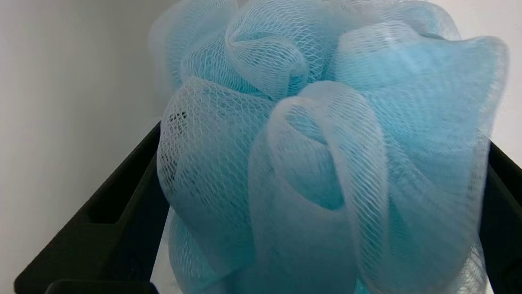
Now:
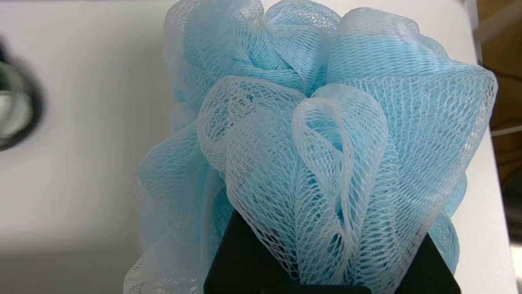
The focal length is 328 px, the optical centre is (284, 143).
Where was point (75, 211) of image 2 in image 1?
out of view
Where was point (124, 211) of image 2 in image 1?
[21, 263]
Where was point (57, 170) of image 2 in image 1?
out of view
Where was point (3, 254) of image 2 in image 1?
out of view
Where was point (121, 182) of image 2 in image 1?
[7, 215]
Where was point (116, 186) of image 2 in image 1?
out of view
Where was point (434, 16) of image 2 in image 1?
out of view
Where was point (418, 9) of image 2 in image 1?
out of view
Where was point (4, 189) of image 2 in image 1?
out of view
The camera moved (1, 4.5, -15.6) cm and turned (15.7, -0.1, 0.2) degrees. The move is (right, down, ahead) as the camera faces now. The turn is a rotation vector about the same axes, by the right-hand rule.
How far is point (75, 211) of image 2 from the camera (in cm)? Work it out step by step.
Same point in image 1: out of view, so can't triangulate
Depth by eye: about 29.7 cm
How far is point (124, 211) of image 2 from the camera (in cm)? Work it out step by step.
Same point in image 1: (21, 263)
Lens distortion: small
Without the rotation = (21, 263) rotated by (-15.7, 0.1, -0.2) degrees = (-19, 380)
Parallax in y = 380 - 211 = 169 px
Pixels from centre = 380 - 143 = 237 px
Depth = (focal length * move down - pixels from centre * move ahead) / parallax = (328 * 4.5 - 237 * (-15.6)) / 169 = (1476 - (-3697.2)) / 169 = 5173.2 / 169 = 30.6 cm
